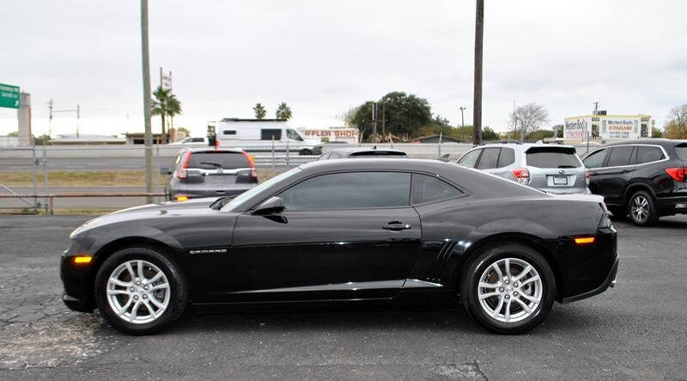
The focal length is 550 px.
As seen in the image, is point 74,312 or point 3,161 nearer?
point 74,312

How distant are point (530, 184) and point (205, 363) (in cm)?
740

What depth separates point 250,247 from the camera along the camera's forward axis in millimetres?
4371

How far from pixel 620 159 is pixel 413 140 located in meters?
62.7

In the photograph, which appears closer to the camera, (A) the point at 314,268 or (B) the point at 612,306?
(A) the point at 314,268

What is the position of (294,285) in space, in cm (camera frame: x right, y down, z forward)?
(-39, 76, 440)

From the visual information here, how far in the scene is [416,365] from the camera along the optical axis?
12.6 ft

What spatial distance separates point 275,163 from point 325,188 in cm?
1685

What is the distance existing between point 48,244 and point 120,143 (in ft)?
220

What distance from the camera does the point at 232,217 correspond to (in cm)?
449

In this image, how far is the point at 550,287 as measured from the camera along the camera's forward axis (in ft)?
14.6

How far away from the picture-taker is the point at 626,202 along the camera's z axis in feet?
35.7

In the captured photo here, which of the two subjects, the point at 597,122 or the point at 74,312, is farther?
the point at 597,122

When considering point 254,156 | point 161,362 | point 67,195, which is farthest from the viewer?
point 254,156

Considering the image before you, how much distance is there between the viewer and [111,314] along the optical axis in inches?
173

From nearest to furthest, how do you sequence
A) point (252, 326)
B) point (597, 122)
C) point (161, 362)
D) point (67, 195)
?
1. point (161, 362)
2. point (252, 326)
3. point (67, 195)
4. point (597, 122)

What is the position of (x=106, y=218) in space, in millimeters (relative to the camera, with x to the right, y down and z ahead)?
(-2026, 243, 4715)

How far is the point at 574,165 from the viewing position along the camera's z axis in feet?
32.3

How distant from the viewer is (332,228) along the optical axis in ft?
14.5

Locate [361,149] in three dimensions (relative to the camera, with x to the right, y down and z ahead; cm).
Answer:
(39, -86, 1155)

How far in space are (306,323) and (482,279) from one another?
155cm

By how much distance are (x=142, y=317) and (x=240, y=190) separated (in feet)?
18.1

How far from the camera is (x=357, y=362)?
3.91 m
